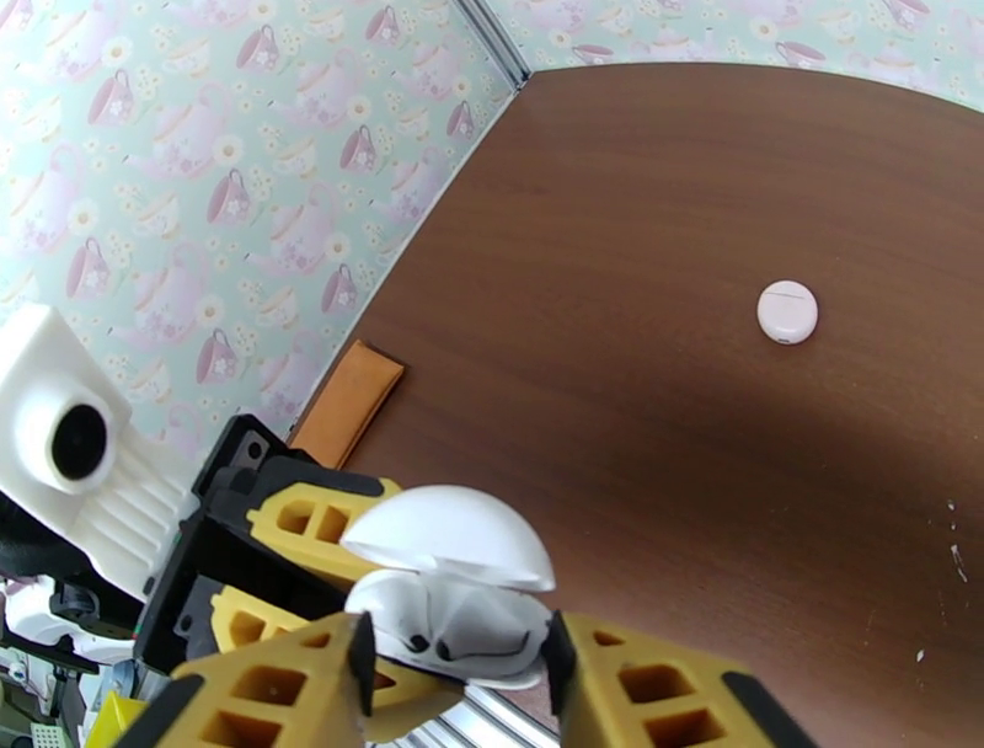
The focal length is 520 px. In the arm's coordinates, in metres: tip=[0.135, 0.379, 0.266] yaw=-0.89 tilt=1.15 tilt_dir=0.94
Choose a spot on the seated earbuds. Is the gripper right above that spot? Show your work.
Seated earbuds: pixel (463, 626)
Where the gripper would land: (490, 636)
Offset right in the image ≈ -0.005 m
Offset up in the image ≈ 0.002 m
Image right, in the arm's axes = (cos(yaw), sin(yaw)) = (cos(-0.89), sin(-0.89)) = (0.629, -0.777)
Image up, in the arm's axes = (-sin(yaw), cos(yaw)) = (0.777, 0.629)
Move = offset right × image right + offset up × image up = -0.005 × (0.629, -0.777) + 0.002 × (0.777, 0.629) = (-0.002, 0.005) m
Target = tip + move = (0.135, 0.379) + (-0.002, 0.005) = (0.133, 0.384) m
Distance to move = √((-0.002)² + 0.005²) = 0.005 m
Lined up (within 0.02 m)? 0.005 < 0.02, so yes
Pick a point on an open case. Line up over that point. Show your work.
Open case: pixel (449, 543)
Where the gripper would land: (490, 636)
Offset right in the image ≈ -0.004 m
Offset up in the image ≈ 0.019 m
Image right, in the arm's axes = (cos(yaw), sin(yaw)) = (cos(-0.89), sin(-0.89)) = (0.629, -0.777)
Image up, in the arm's axes = (-sin(yaw), cos(yaw)) = (0.777, 0.629)
Move = offset right × image right + offset up × image up = -0.004 × (0.629, -0.777) + 0.019 × (0.777, 0.629) = (0.012, 0.015) m
Target = tip + move = (0.135, 0.379) + (0.012, 0.015) = (0.147, 0.394) m
Distance to move = √(0.012² + 0.015²) = 0.019 m
Already lined up (within 0.02 m)? 0.019 < 0.02, so yes
